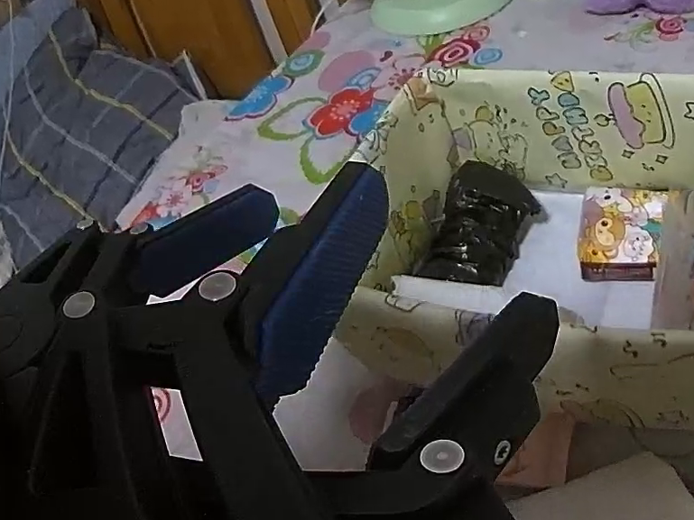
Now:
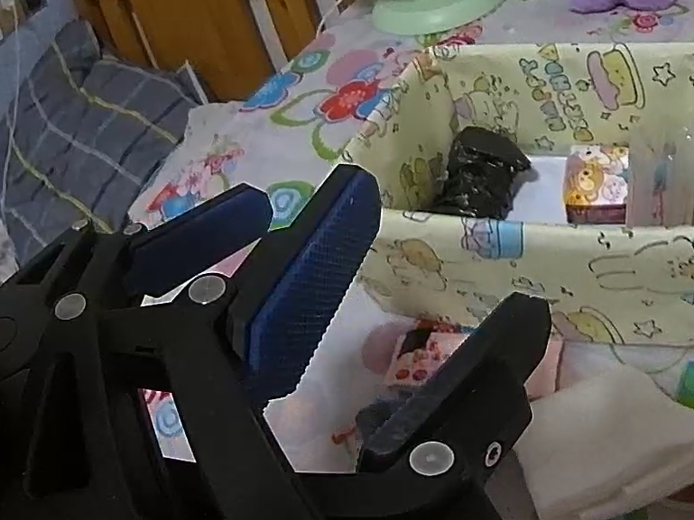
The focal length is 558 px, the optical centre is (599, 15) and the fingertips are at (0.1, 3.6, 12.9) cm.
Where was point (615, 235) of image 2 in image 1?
[643, 343]
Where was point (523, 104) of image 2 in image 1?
[533, 138]
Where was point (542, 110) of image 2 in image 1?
[554, 145]
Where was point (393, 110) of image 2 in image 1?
[379, 147]
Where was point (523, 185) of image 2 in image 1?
[532, 228]
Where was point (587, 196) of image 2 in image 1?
[606, 253]
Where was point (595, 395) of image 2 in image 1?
[612, 491]
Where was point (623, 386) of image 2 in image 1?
[644, 480]
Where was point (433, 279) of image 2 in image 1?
[425, 362]
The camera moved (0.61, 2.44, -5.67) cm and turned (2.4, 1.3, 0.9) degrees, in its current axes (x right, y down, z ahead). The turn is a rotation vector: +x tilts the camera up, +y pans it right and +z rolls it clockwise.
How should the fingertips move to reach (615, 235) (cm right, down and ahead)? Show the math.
Same point in image 1: (643, 343)
Lens distortion: too large to triangulate
Estimated depth: about 20.8 cm
Right of the camera: about 0.6 cm
Down from the camera: about 8.7 cm
From the fingertips = (right, down, depth) - fingertips = (0.6, 8.7, 20.8) - (0.1, 3.6, 12.9) = (0.5, 5.1, 7.9) cm
Would closing now pinch that exact spot? no
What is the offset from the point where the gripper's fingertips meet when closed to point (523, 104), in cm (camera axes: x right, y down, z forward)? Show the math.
Same point in image 1: (533, 138)
Lens distortion: small
Without the rotation = (533, 138) rotated by (-2.4, -1.3, -0.9) degrees = (522, 164)
Shift in y = 164 - 104 = 60 px
Pixels from centre = 164 - 15 = 149 px
Depth = (focal length * move down - pixels from centre * move ahead) / shift = (558 * 2.44 - 149 * (-5.67)) / 60 = (1361.52 - (-844.83)) / 60 = 2206.35 / 60 = 36.8 cm
Right of the camera = (x - centre x) * depth / focal length = (523 - 599) * 36.8 / 558 = -5.0 cm
Down from the camera = (y - centre y) * depth / focal length = (104 - 15) * 36.8 / 558 = 5.9 cm
From the fingertips = (right, down, depth) - fingertips = (-5.0, 5.9, 36.8) - (0.1, 3.6, 12.9) = (-5.1, 2.3, 23.9) cm
Would closing now pinch that exact spot? no
